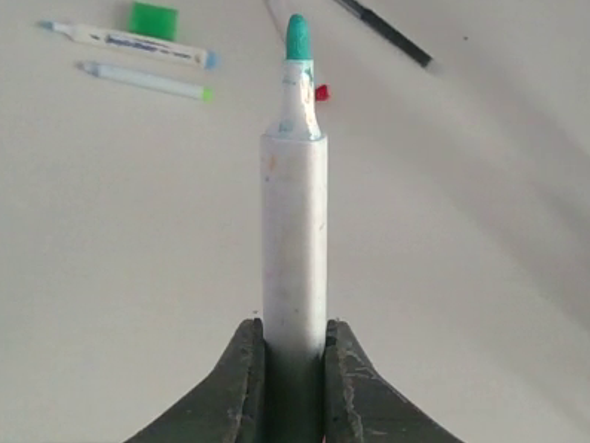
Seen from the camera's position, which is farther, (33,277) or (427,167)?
(427,167)

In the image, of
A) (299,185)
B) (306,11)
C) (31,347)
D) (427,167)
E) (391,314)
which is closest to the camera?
(299,185)

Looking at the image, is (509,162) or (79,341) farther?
(509,162)

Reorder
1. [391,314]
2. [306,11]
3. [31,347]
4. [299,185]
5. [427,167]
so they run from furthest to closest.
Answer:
[306,11] > [427,167] > [391,314] > [31,347] > [299,185]

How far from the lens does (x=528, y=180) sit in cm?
49.1

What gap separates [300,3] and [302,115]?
417 millimetres

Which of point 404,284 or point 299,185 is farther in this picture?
point 404,284

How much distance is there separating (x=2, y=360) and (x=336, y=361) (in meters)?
0.27

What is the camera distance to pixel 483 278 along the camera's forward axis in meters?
0.44

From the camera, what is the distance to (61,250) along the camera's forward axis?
1.184 ft

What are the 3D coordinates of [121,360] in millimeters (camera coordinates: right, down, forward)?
(-94, 75, 343)

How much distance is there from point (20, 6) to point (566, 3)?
47.6cm

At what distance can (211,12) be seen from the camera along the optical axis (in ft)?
1.55

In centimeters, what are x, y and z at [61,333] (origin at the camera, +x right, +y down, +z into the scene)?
(-12.5, 6.0, 34.0)

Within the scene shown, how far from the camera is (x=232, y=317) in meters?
0.37

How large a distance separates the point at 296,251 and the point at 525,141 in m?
0.44

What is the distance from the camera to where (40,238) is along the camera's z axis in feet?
1.18

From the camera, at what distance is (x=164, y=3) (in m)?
0.46

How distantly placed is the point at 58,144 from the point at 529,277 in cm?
32.7

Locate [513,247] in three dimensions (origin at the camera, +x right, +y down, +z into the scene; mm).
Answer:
(158, 19, 457)

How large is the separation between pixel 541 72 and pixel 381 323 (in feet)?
0.96

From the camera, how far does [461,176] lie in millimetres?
472

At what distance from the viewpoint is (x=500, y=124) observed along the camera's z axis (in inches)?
19.99
